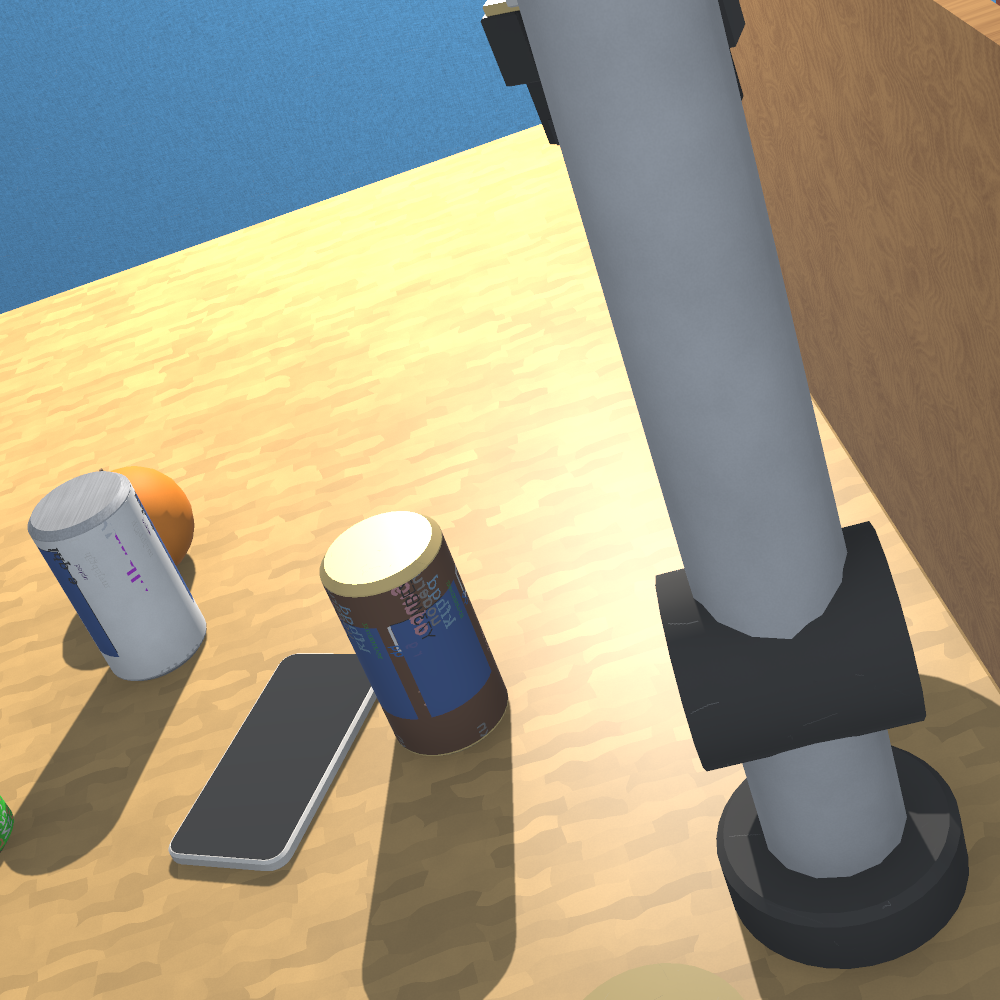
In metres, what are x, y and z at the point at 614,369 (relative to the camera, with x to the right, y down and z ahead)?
(0.082, -0.093, 1.075)

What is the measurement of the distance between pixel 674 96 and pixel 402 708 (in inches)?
16.21

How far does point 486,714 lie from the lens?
795 mm

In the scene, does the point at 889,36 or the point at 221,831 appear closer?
the point at 221,831

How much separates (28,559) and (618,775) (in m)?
0.552

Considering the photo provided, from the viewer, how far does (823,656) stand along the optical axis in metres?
0.547

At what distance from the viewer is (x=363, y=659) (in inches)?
30.48

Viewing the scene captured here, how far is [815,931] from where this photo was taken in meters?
0.610

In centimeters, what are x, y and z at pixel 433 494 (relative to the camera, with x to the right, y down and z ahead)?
(-4.5, -0.4, 101.5)

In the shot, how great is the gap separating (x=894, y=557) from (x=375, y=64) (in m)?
2.833

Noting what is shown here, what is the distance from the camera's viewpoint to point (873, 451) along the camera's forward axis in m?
1.339

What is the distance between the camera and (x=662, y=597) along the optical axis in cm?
57.3

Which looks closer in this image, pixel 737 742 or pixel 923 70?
pixel 737 742

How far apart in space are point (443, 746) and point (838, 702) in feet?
0.960

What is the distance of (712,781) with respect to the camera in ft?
2.396

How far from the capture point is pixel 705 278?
48.5cm

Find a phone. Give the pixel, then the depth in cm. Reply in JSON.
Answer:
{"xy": [277, 766], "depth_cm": 82.5}

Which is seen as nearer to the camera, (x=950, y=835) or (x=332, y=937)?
(x=950, y=835)
